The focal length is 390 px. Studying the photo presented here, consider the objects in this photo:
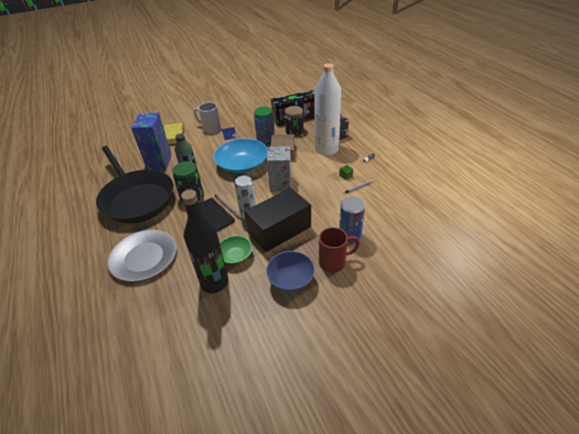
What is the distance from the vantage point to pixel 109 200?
1.26m

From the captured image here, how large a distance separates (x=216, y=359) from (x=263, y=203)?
0.43 m

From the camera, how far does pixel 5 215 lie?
125.4 centimetres

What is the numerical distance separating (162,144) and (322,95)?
57.5 centimetres

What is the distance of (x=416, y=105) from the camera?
1.64 m

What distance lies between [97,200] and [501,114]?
1532 mm

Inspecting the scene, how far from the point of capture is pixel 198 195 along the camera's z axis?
1.24 metres

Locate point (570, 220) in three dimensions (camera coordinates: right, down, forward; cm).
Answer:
(81.3, 0.9, 112.8)

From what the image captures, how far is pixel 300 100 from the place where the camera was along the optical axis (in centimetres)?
152.9

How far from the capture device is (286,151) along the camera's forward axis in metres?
1.23

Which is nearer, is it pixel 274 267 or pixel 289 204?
pixel 274 267

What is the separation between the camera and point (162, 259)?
42.55 inches

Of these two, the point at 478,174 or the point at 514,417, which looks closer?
the point at 514,417

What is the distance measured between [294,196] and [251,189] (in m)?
0.13

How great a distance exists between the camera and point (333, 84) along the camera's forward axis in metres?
1.25

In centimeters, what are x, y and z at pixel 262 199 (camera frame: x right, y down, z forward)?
(-8.9, -5.8, 125.6)
